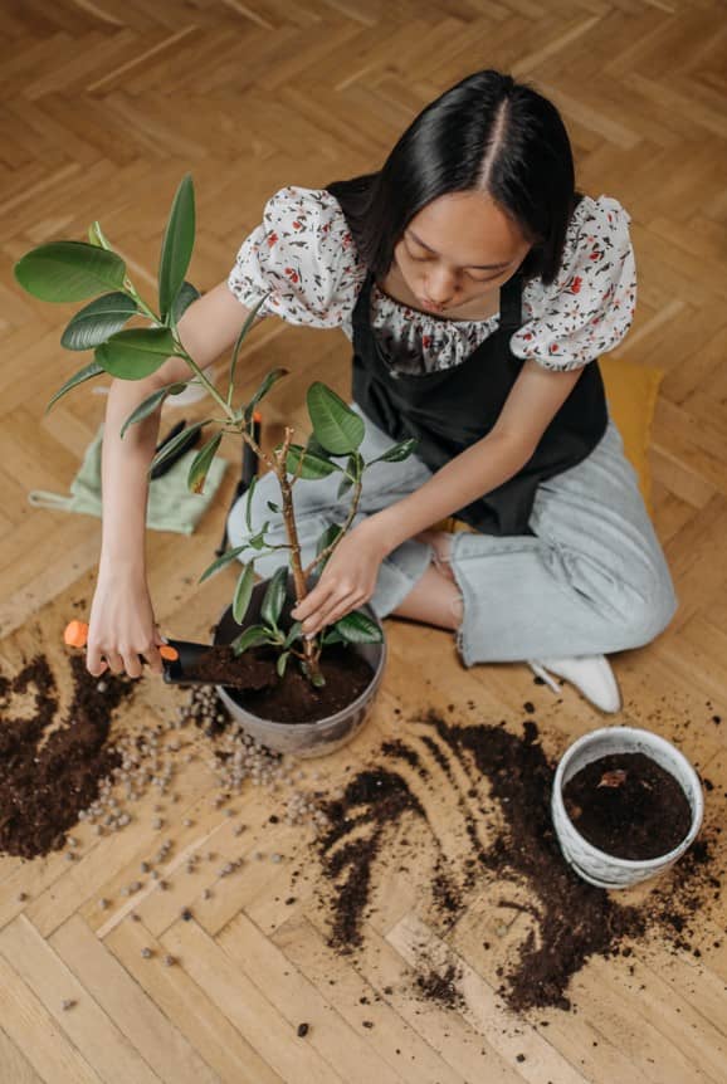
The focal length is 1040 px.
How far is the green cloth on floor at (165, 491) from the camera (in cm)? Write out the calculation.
Endpoints: (31, 492), (196, 528)
Actual span ≈ 25.7 cm
Apparent span = √((196 − 31)² + (528 − 492)²) = 169 px
Distance = focal length × actual span ÷ apparent span = 1040 × 25.7 ÷ 169 = 158.2 cm
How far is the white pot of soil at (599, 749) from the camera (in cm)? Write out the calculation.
Endpoints: (621, 725), (621, 889)
Actual span ≈ 19.4 cm
Apparent span = 889 − 725 = 164 px
Distance = focal length × actual span ÷ apparent span = 1040 × 19.4 ÷ 164 = 123.0 cm
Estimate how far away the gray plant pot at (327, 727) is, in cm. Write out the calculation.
Endpoints: (214, 632), (374, 703)
Actual span ≈ 21.2 cm
Apparent span = √((374 − 214)² + (703 − 632)²) = 175 px
Distance = focal length × actual span ÷ apparent span = 1040 × 21.2 ÷ 175 = 126.0 cm
